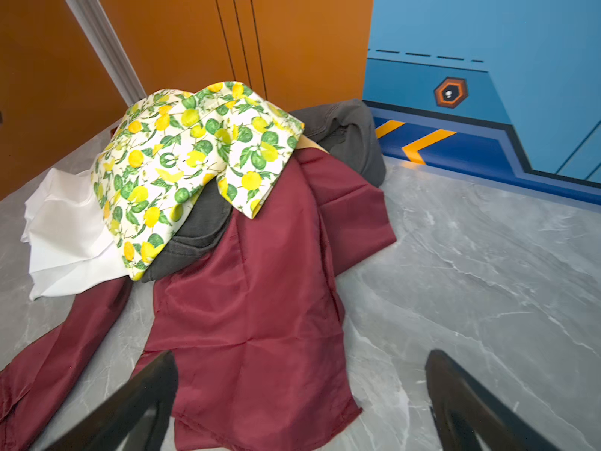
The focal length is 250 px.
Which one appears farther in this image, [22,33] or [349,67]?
[22,33]

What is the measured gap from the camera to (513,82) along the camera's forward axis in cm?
34.0

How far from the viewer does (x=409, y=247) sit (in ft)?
1.164

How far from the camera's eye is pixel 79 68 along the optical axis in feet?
1.877

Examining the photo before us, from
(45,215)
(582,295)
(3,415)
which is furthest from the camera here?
(45,215)

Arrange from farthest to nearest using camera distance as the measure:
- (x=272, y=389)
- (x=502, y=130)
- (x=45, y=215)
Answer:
1. (x=502, y=130)
2. (x=45, y=215)
3. (x=272, y=389)

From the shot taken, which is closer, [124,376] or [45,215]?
[124,376]

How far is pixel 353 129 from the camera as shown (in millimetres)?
378

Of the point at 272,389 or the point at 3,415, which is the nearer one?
the point at 272,389

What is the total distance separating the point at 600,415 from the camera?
0.782ft

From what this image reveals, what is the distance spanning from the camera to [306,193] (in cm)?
29.1

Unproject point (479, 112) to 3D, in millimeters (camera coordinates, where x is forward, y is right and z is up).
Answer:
(382, 275, 163)

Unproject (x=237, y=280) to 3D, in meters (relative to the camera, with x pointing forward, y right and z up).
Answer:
(0.302, -0.075, -0.060)

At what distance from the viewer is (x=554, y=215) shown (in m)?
0.369

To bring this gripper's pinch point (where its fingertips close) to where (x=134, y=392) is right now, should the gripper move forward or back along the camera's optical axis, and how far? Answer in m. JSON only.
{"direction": "back", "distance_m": 0.022}

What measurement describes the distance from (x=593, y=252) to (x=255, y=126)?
0.466 meters

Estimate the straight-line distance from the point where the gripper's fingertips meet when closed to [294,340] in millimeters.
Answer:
163

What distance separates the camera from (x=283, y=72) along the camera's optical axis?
47.4cm

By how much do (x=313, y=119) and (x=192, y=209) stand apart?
0.807 ft

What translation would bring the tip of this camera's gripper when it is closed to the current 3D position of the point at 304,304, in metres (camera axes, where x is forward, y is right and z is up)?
(0.159, 0.004, -0.026)

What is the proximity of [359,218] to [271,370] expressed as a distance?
0.197 m

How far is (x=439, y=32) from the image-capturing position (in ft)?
1.102

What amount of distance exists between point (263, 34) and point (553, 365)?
1.917ft

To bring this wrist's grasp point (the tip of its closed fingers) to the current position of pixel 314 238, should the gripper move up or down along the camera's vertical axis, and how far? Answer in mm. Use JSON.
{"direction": "up", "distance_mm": 35}

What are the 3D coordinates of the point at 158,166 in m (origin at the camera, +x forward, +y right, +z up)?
(0.311, -0.175, 0.068)

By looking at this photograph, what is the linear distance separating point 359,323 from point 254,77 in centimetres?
47.0

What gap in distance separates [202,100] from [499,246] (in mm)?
438
